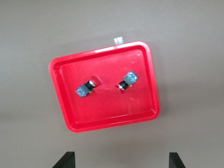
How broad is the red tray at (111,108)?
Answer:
33.5 centimeters
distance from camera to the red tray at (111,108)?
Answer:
57.3 centimeters
